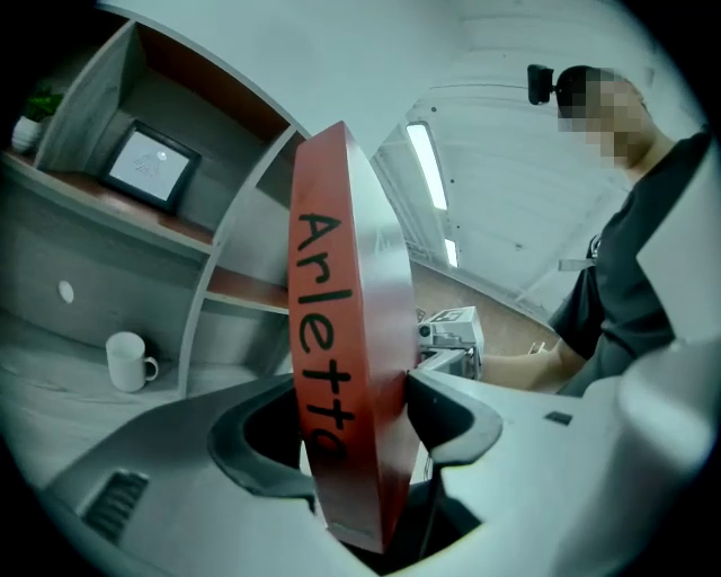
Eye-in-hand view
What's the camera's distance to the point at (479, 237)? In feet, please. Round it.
9 feet
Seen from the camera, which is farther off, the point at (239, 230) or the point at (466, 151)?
The point at (466, 151)
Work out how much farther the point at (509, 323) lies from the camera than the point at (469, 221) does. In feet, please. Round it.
4 feet
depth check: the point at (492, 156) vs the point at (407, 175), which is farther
The point at (407, 175)
